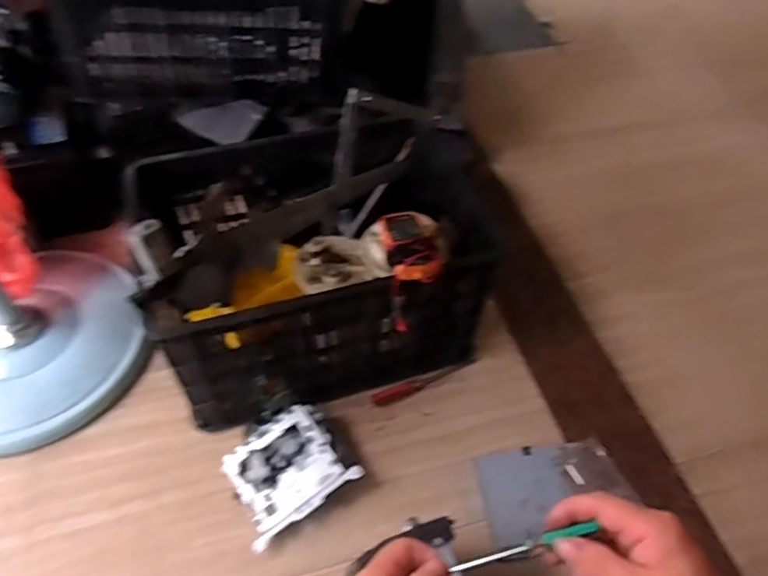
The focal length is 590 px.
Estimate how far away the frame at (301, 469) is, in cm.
84.3
